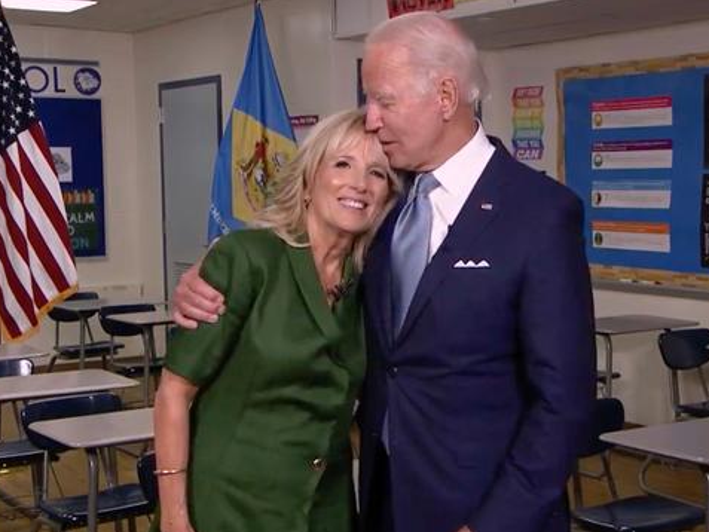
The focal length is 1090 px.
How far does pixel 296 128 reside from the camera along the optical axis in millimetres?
7018

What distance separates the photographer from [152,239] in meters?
9.00

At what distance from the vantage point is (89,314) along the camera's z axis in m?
7.07

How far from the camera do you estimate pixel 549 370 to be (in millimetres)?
1555

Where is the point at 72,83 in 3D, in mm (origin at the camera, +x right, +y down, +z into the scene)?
(-2234, -1442, 8734)

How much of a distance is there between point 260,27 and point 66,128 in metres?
2.74

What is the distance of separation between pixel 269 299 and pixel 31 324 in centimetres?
425

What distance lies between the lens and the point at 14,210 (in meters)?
5.79

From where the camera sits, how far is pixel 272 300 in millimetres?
1768

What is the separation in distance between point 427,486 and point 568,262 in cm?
40

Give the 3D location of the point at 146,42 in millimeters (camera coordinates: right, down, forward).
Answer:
(-1656, -1782, 8769)

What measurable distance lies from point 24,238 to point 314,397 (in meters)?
4.32

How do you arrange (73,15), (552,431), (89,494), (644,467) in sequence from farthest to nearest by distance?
(73,15) > (644,467) > (89,494) > (552,431)

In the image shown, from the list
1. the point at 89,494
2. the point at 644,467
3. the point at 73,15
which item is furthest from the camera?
the point at 73,15

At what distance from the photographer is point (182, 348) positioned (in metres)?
1.75

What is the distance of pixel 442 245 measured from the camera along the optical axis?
1.63m

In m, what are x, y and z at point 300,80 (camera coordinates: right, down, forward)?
(-0.34, -1.19, 7.02)

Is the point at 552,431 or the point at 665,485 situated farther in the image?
the point at 665,485

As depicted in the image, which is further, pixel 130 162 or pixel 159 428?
pixel 130 162

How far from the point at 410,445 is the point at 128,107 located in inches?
307

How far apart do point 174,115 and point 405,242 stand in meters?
7.02

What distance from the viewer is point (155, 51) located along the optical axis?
341 inches
